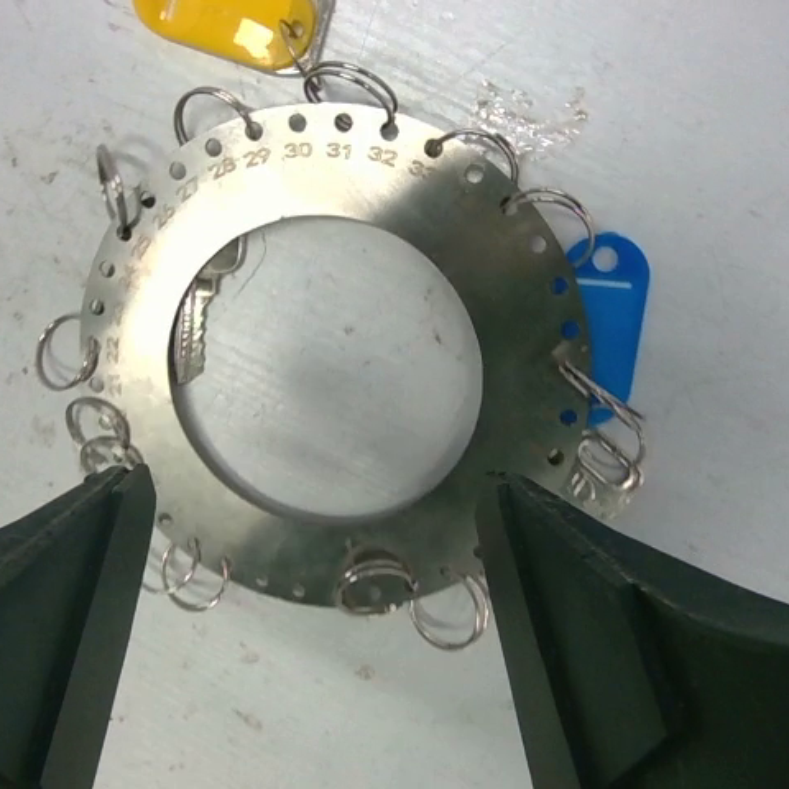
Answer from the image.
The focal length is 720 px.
In a horizontally flipped print of this photo, which half, left or right, should you tell a friend to check for the silver key located at (198, 321)?
A: right B: left
-> A: right
If the blue tag located at (609, 304) were nudged slightly to the right from the camera's view, would the blue tag located at (609, 304) and the silver key located at (198, 321) end up further apart or closer together?
A: further apart B: closer together
-> A: further apart
Suppose a toy car drives from the blue tag located at (609, 304) straight to the photo's left side. Does it have to cross the middle of the photo?
A: yes B: no
-> A: yes
